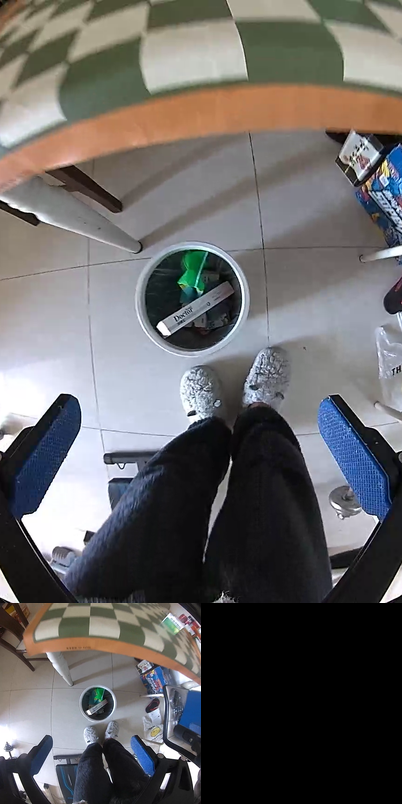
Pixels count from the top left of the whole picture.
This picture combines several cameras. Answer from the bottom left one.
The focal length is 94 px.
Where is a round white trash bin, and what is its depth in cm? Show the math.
Position in the image: (111, 711)
Endpoints: (79, 703), (116, 703)
Apparent size = 116 − 79 = 37 px
Real size ≈ 24.5 cm
Distance from the camera = focal length × real size ÷ apparent size = 94 × 24.5 ÷ 37 = 62.2 cm
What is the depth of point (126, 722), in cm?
89.0
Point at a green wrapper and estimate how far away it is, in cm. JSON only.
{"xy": [99, 693], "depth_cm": 60.7}
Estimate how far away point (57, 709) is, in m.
0.85
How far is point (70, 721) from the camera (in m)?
0.86
